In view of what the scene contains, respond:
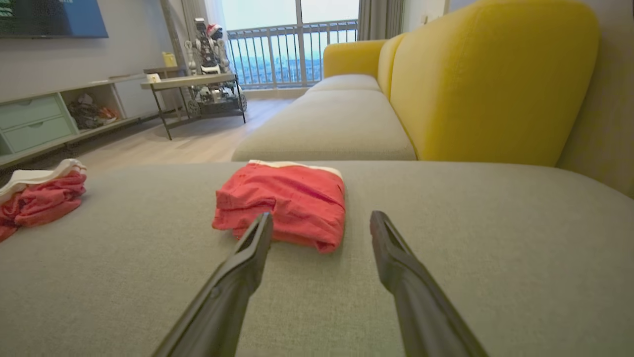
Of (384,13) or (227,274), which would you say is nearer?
(227,274)

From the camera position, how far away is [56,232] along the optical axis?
0.34 meters

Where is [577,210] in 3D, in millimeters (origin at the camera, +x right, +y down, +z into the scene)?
(352, 16, 315)

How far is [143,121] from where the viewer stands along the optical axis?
2838 millimetres

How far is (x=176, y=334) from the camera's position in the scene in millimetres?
58

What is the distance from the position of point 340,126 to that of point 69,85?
2723 mm

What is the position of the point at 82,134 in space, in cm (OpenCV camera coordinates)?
(-190.1, -52.5, 191.1)

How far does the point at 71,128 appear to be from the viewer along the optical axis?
6.019 feet

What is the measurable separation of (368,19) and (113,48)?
2.99 meters

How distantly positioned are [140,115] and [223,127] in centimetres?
87.2

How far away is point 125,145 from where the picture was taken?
209.6 cm

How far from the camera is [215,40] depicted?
9.066 ft

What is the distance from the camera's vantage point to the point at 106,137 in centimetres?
238.7

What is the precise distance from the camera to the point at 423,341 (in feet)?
0.20

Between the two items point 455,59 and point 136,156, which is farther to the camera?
point 136,156

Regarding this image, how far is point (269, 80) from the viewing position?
157.23 inches

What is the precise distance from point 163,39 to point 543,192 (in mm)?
4080

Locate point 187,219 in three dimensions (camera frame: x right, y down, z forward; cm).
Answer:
(-18.1, 2.9, 34.0)

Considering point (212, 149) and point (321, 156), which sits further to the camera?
point (212, 149)

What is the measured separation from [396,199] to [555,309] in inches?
7.80

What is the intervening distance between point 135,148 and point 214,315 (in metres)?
2.45

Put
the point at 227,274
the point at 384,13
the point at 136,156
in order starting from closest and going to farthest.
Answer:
the point at 227,274 → the point at 136,156 → the point at 384,13

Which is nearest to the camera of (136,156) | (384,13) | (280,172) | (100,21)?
(280,172)
